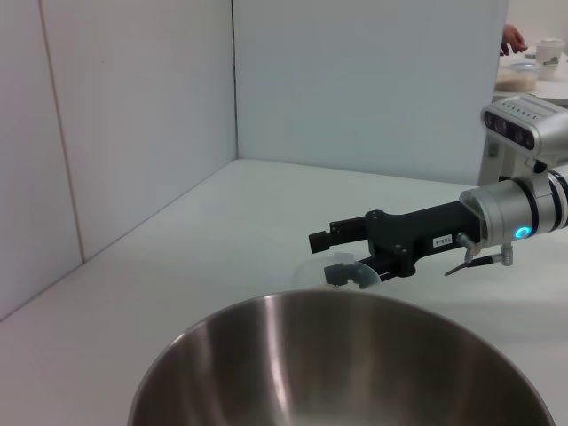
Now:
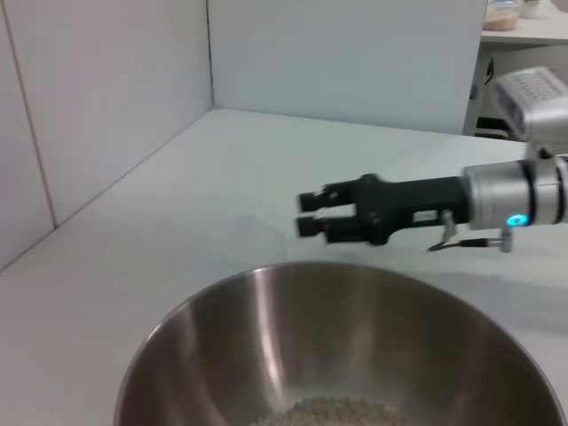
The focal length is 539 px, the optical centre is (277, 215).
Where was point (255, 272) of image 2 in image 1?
[265, 298]
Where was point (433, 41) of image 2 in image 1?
[445, 97]
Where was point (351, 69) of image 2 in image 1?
[368, 123]
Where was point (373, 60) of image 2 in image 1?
[388, 115]
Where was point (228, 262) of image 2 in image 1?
[244, 296]
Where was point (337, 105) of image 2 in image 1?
[354, 156]
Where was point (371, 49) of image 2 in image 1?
[386, 104]
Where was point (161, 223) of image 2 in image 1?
[182, 260]
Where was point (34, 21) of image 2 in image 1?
[78, 74]
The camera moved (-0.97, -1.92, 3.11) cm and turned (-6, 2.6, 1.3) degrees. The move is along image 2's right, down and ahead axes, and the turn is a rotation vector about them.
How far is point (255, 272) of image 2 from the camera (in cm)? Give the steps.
Match in image 1: (265, 298)
Lens distortion: small
With the camera's turn undone = (265, 298) rotated by (6, -2.6, -1.3) degrees = (242, 242)
Parallax in y = 242 − 272 = -30 px
Pixels from centre = 242 − 215 = 27 px
Depth = (focal length × move down − pixels from centre × move ahead) ÷ parallax = (539 × (-1.92) − 27 × 3.11) ÷ (-30) = (-1034.88 − 83.97) ÷ (-30) = -1118.85 ÷ (-30) = 37.3 cm
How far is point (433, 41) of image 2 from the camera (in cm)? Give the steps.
Match in image 1: (445, 97)
Lens distortion: small
With the camera's turn undone = (445, 97) rotated by (6, -2.6, -1.3) degrees = (420, 35)
Parallax in x = 420 − 433 = -13 px
Pixels from centre = 420 − 277 = 143 px
Depth = (focal length × move right − pixels from centre × move ahead) ÷ parallax = (539 × (-0.97) − 143 × 3.11) ÷ (-13) = (-522.83 − 444.73) ÷ (-13) = -967.56 ÷ (-13) = 74.4 cm
